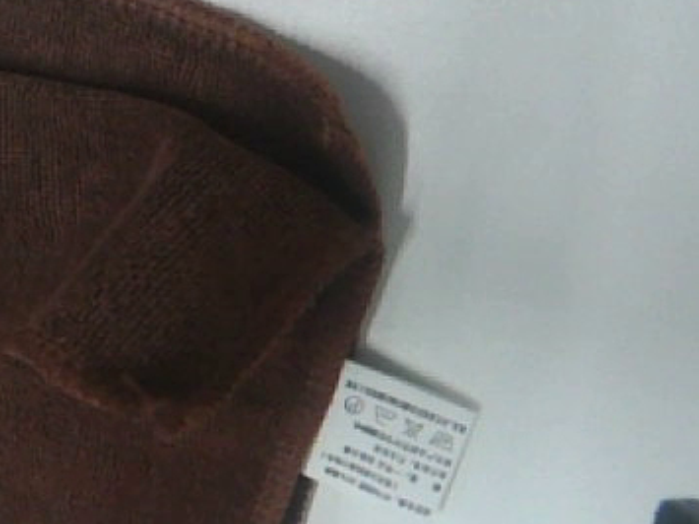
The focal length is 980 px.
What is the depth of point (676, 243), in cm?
17.3
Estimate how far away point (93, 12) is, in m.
0.191
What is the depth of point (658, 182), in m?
0.171
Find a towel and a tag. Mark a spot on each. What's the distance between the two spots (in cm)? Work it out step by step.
Towel: pixel (24, 225), depth ≈ 20.4 cm
Tag: pixel (390, 440), depth ≈ 20.0 cm
Gap in the image plane ≈ 8.7 cm
Depth gap = 20.4 - 20.0 = 0.4 cm
Straight-line distance = √(gap in the image plane² + depth gap²) = √(8.7² + 0.4²) = 8.7 cm
